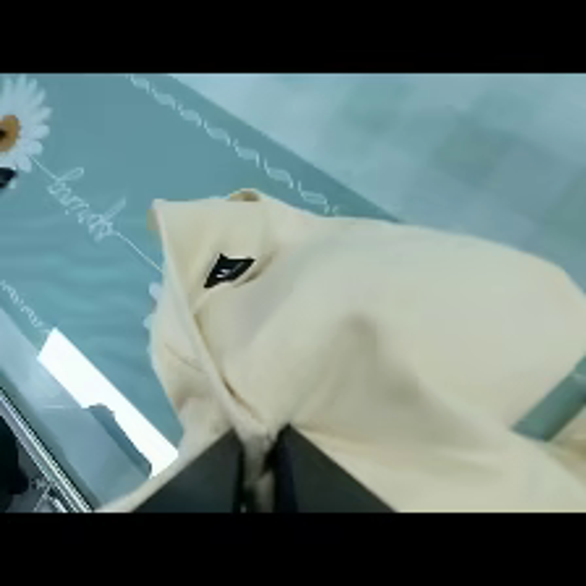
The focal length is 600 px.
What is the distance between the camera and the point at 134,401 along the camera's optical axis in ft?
1.63

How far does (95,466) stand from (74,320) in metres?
0.13

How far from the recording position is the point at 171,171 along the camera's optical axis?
51.1 centimetres

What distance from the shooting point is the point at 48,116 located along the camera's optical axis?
24.10 inches

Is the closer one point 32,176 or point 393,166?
point 393,166

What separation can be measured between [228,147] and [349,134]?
0.331 ft

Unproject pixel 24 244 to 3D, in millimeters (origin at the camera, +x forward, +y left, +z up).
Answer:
(604, 231, 82)

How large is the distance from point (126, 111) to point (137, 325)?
0.668 ft

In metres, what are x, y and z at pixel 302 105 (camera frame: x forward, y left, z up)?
(0.452, -0.036, 0.166)

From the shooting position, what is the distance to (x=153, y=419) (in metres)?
0.49

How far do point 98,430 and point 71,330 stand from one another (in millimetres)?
98

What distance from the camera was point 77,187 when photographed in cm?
57.3

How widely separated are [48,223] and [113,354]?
166mm

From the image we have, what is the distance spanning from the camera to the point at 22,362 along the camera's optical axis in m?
0.59

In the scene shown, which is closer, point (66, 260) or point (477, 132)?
point (477, 132)

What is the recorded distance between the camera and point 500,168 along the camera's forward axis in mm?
386

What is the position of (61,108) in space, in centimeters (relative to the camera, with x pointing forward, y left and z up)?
(60.3, 19.4, 21.8)

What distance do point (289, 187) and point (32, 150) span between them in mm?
316

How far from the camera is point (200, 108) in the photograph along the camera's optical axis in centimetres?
50.5

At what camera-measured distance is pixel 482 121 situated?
0.40 metres
